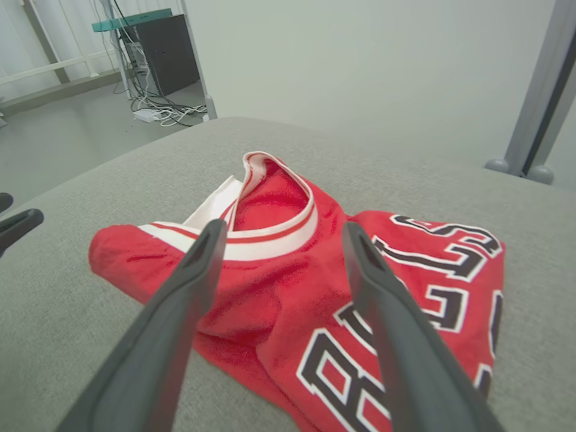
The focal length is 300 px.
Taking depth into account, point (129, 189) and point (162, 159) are 3.2 in apart.
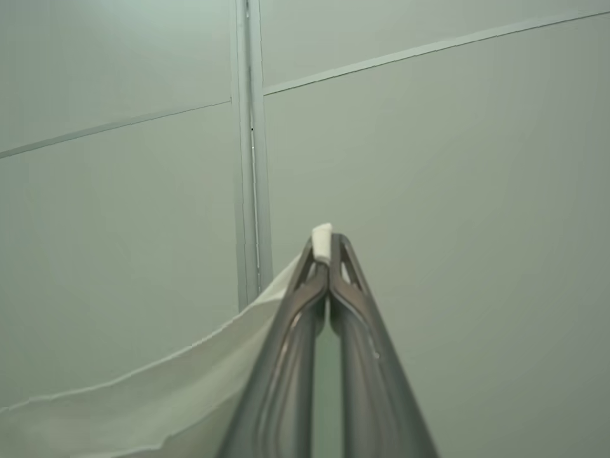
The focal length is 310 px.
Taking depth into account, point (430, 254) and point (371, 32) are 19.4 in apart.
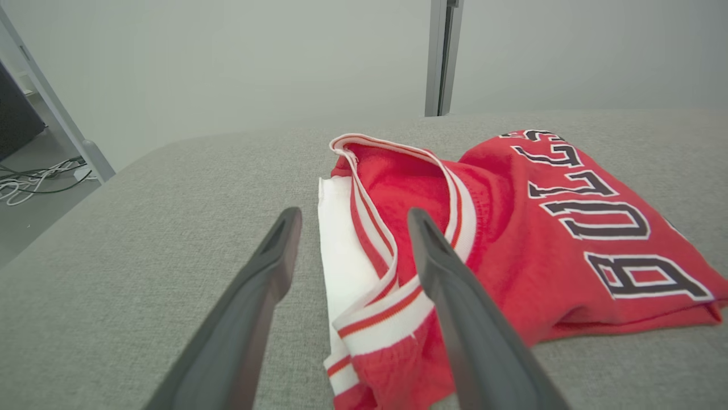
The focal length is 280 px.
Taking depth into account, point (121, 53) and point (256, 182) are 27.3 in apart.
